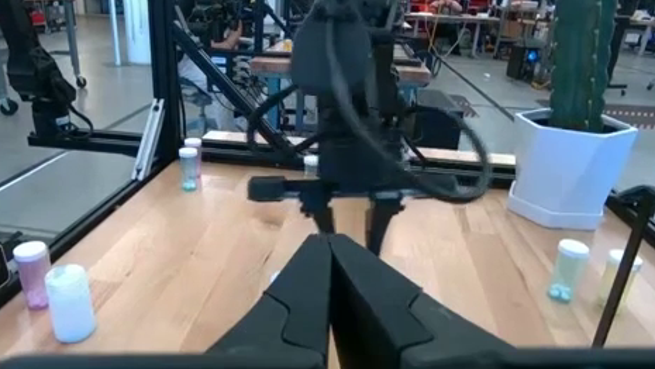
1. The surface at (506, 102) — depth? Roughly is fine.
4.3 m
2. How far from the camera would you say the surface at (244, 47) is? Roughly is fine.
2.4 m
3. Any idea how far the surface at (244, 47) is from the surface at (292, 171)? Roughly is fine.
1.8 m
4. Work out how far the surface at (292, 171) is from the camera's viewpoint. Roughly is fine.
0.8 m
